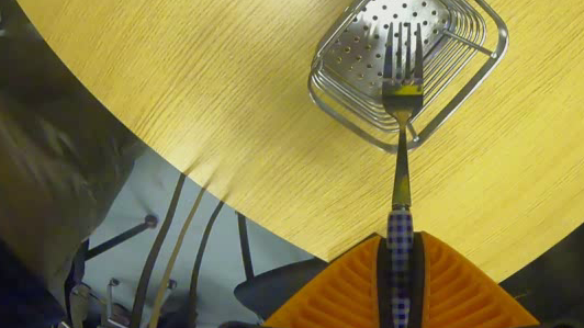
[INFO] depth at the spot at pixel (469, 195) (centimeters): 32.6
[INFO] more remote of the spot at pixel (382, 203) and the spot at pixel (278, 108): spot at pixel (382, 203)
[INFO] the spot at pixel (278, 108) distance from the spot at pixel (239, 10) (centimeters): 9.4
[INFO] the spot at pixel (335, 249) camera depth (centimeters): 38.1
